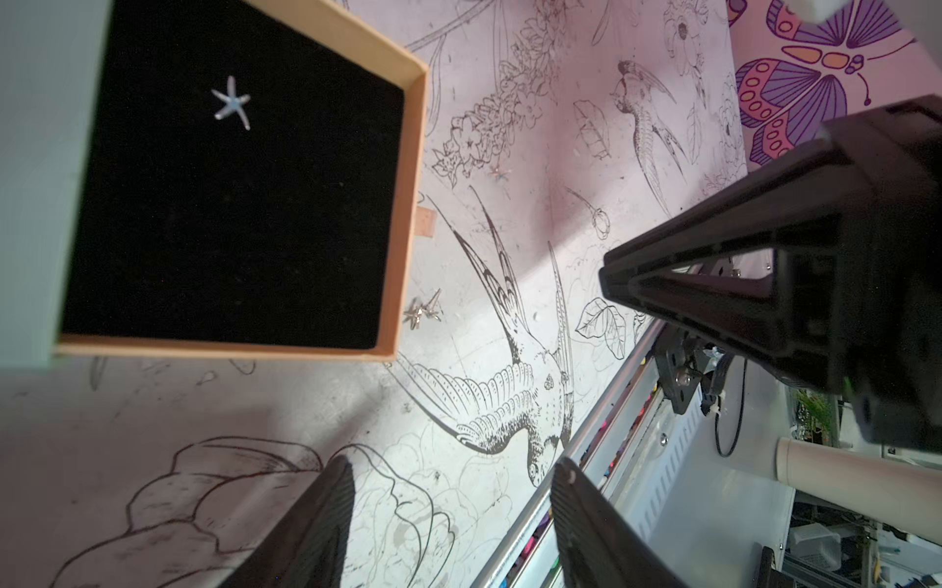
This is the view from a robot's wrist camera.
### Is the silver star earring at [233, 101] at a distance of less than 9 inches from the tips of the gripper fingers?
yes

